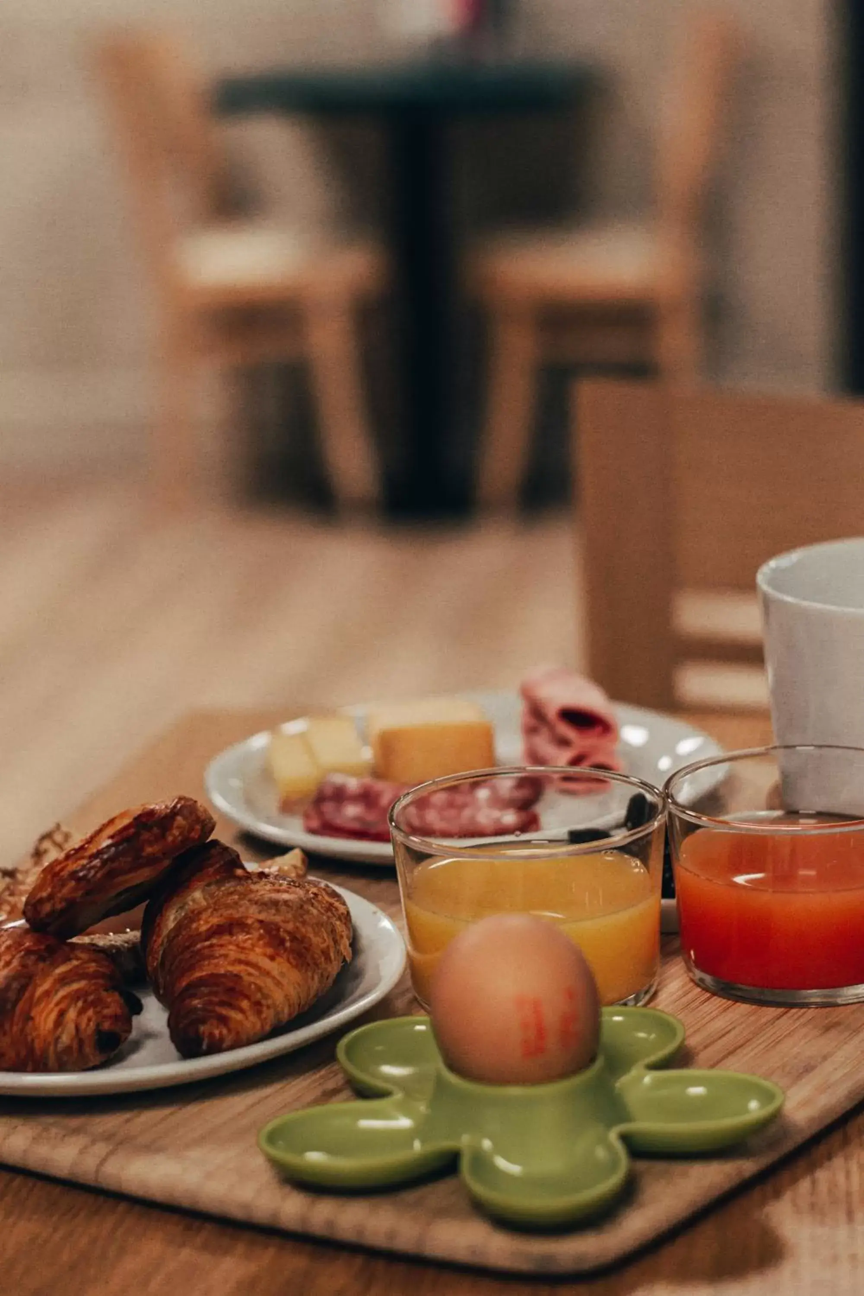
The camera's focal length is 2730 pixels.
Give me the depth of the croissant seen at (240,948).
77.7 cm
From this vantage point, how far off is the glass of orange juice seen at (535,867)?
79.3 cm
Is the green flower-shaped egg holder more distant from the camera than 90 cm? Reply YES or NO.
NO
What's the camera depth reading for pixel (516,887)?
79.5 cm
